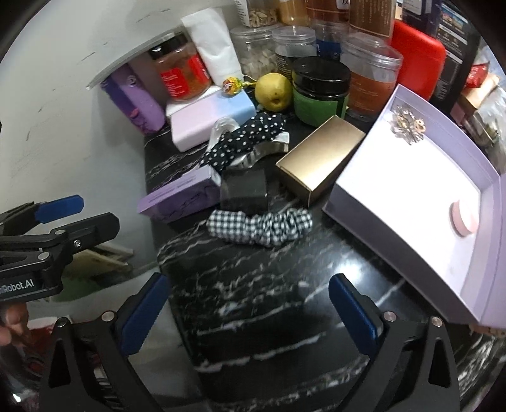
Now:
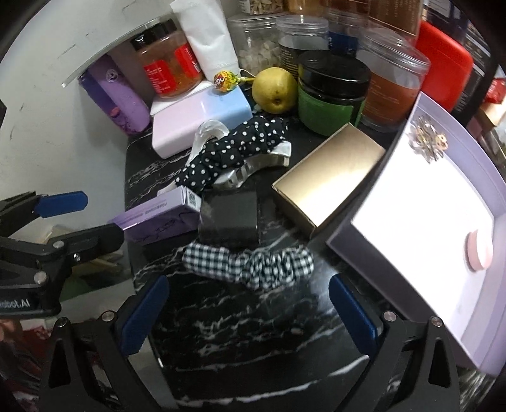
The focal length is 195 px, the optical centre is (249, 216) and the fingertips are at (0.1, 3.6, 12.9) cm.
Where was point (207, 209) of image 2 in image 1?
[225, 185]
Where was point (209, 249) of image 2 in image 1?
[229, 213]
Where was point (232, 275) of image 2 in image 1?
[249, 232]
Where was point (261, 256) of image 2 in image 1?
[270, 216]
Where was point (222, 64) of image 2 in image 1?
[228, 71]
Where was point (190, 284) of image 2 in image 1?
[210, 251]
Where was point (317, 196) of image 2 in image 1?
[311, 169]
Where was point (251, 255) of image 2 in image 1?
[263, 216]
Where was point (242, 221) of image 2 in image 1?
[254, 191]
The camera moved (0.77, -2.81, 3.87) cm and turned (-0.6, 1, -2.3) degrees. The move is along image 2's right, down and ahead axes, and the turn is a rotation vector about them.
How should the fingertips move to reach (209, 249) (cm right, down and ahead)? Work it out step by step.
Same point in image 1: (229, 213)
Lens distortion: small
With the camera's turn undone = (229, 213) rotated by (0.6, -1, 2.3) degrees = (226, 210)
Disparity in y = 210 - 249 = -39 px
Pixels from centre = 210 - 216 = -6 px
Depth = (focal length * move down - pixels from centre * move ahead) / disparity = (195 * (-2.81) - (-6) * 3.87) / (-39) = (-547.95 - (-23.22)) / (-39) = -524.73 / (-39) = 13.5 cm
Right of the camera = (x - centre x) * depth / focal length = (209 - 249) * 13.5 / 195 = -2.8 cm
Down from the camera = (y - centre y) * depth / focal length = (249 - 216) * 13.5 / 195 = 2.3 cm
From the fingertips = (right, down, depth) - fingertips = (-2.8, 2.3, 13.5) - (0.1, 3.6, 12.9) = (-2.9, -1.3, 0.6) cm
If I closed now, would that point be between the fingertips? maybe
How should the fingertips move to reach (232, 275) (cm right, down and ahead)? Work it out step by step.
Same point in image 1: (249, 232)
Lens distortion: small
With the camera's turn undone = (249, 232) rotated by (0.6, -1, 2.3) degrees = (245, 230)
Disparity in y = 230 - 275 = -45 px
Pixels from centre = 230 - 216 = 14 px
Depth = (focal length * move down - pixels from centre * move ahead) / disparity = (195 * (-2.81) - 14 * 3.87) / (-45) = (-547.95 - 54.18) / (-45) = -602.13 / (-45) = 13.4 cm
Right of the camera = (x - centre x) * depth / focal length = (232 - 249) * 13.4 / 195 = -1.2 cm
Down from the camera = (y - centre y) * depth / focal length = (275 - 216) * 13.4 / 195 = 4.1 cm
From the fingertips = (right, down, depth) - fingertips = (-1.2, 4.1, 13.4) - (0.1, 3.6, 12.9) = (-1.3, 0.5, 0.5) cm
If I closed now, would that point be between the fingertips? yes
